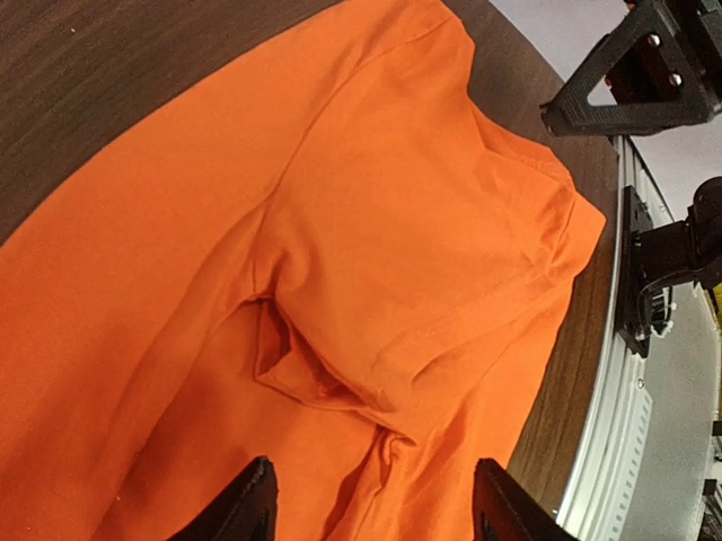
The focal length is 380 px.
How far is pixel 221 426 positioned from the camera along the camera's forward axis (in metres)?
0.124

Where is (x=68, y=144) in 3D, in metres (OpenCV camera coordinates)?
(-0.125, -0.057, 0.115)

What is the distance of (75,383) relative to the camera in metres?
0.101

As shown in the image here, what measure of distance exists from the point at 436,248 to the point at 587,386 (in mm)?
175

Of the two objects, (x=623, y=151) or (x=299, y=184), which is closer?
(x=299, y=184)

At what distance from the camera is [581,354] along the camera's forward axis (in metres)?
0.250

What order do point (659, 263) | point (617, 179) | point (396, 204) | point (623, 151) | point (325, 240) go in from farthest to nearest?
point (623, 151)
point (617, 179)
point (659, 263)
point (396, 204)
point (325, 240)

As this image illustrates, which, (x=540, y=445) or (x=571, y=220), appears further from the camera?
(x=571, y=220)

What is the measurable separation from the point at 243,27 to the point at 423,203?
13.9 cm

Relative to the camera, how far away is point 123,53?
132 mm

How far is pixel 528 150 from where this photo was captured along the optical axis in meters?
0.253

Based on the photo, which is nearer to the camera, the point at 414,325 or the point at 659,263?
the point at 414,325

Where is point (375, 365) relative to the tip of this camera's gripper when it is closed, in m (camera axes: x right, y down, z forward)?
(0.001, -0.022, 0.043)

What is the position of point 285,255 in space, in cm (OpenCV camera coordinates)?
(-3.1, -1.0, 13.5)

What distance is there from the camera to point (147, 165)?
126 millimetres

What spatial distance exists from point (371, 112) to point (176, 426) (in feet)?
0.536

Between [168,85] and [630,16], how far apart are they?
21.8 cm

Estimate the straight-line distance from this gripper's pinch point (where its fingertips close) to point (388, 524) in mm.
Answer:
76

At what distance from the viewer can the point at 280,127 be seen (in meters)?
0.155

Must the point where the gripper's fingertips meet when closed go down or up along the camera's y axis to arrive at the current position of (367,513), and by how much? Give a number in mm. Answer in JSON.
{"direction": "down", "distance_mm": 43}

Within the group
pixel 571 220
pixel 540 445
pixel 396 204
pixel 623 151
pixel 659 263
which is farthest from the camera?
pixel 623 151

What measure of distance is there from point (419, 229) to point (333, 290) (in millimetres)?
63

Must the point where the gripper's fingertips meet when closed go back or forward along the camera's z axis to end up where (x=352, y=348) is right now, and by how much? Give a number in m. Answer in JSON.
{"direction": "forward", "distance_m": 0.038}

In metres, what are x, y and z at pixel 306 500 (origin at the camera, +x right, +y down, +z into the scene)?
(-0.025, 0.087, 0.132)

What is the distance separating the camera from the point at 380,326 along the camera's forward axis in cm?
15.2

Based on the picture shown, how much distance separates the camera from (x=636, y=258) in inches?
12.29

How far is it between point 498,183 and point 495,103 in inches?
3.59
